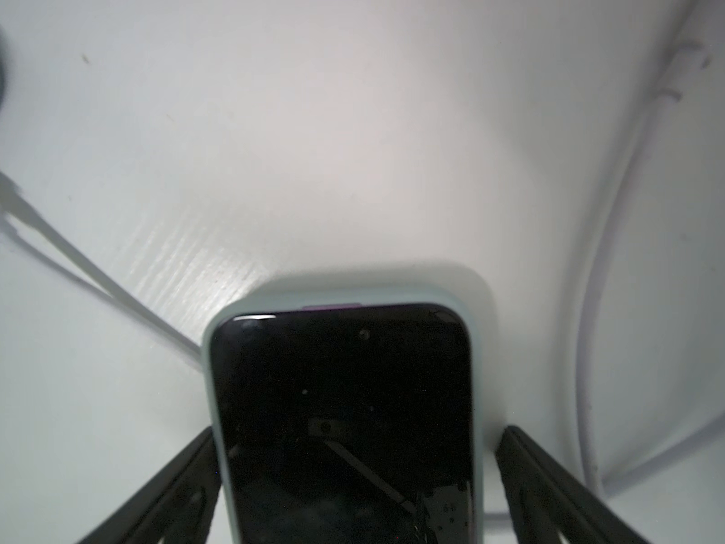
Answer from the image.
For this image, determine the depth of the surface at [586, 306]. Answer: About 3.5 inches.
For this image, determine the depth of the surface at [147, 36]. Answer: About 3.2 inches.
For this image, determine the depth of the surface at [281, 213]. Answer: About 3.5 inches.
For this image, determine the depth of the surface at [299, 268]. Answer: About 3.6 inches.
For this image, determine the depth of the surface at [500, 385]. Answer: About 3.8 inches.
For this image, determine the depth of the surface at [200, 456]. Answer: About 3.3 inches.
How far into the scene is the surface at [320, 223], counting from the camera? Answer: About 3.5 inches.
